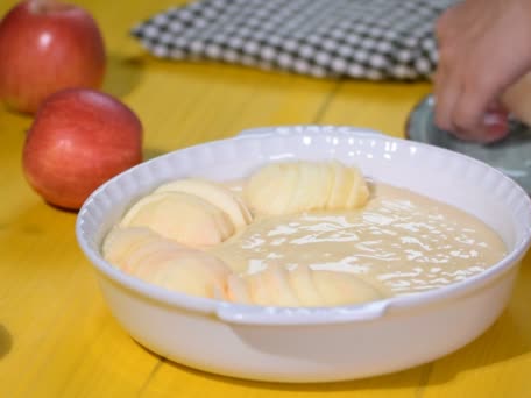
<question>Say the depth of the white ceramic baking dish @ (334,325). No need to be exact.</question>
<answer>approx. 747 mm</answer>
<question>How far is the dish handle @ (299,314) from where the picture was taken? No need to be exact.</question>
<answer>approx. 742 mm</answer>
<question>Which is farther from the spot the photo was taken from, pixel (11,334) or pixel (404,73)?</question>
<answer>pixel (404,73)</answer>
<question>Distance of the apple @ (79,144) from the lens? No need to be exact.</question>
<answer>approx. 986 mm</answer>
<question>What's the depth to pixel (59,313)? No need to be exact.</question>
<answer>approx. 879 mm</answer>
<question>Distance from the white ceramic baking dish @ (334,325) to the dish handle @ (299,314)? No need to be exact.</question>
<answer>approx. 20 mm</answer>
<question>How much distance separates the camera from pixel (331,170)? No need to be exact.</question>
<answer>approx. 930 mm</answer>
